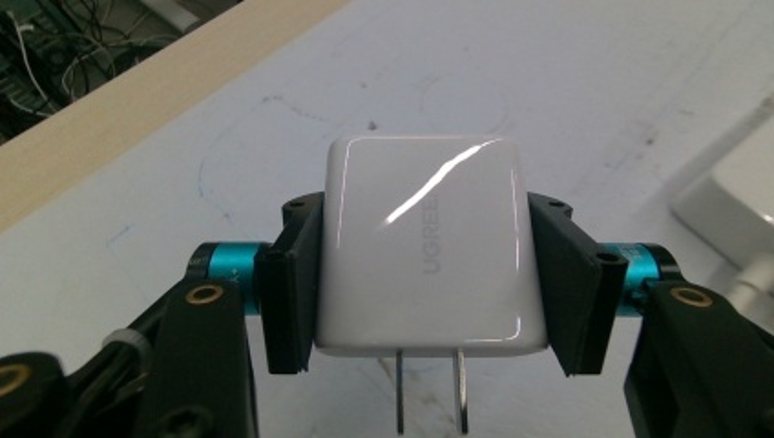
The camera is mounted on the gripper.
- What would you say the width of the glossy white plastic plug-in charger at <431, 287> is?
(A) 5.1 in
(B) 1.2 in
(C) 3.1 in
(D) 1.9 in
- D
- What depth does the camera see the glossy white plastic plug-in charger at <431, 287> at?
(A) 3.5 in
(B) 6.8 in
- A
